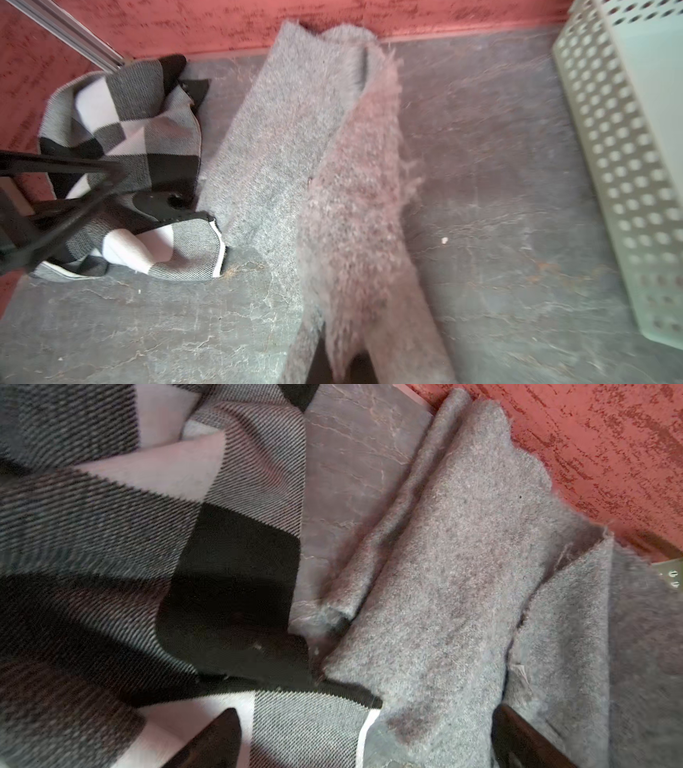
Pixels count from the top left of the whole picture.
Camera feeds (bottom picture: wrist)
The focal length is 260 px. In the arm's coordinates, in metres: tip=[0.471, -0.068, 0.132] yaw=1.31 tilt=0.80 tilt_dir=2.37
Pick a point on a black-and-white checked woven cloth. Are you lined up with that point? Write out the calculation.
Black-and-white checked woven cloth: pixel (115, 519)
Going straight down, the gripper lands at: (313, 682)
Error right in the image ≈ -0.101 m
Error up in the image ≈ 0.079 m
Image right, in the arm's axes = (cos(yaw), sin(yaw)) = (cos(1.31), sin(1.31)) = (0.258, 0.966)
Image up, in the arm's axes = (-sin(yaw), cos(yaw)) = (-0.966, 0.258)
Move = error right * image right + error up * image up = -0.101 * (0.258, 0.966) + 0.079 * (-0.966, 0.258) = (-0.102, -0.077) m
Goal = tip + move = (0.471, -0.068) + (-0.102, -0.077) = (0.369, -0.145) m
Length of the move = sqrt((-0.102)^2 + (-0.077)^2) = 0.128 m
Lined up (within 0.02 m)? 0.128 >= 0.02, so no
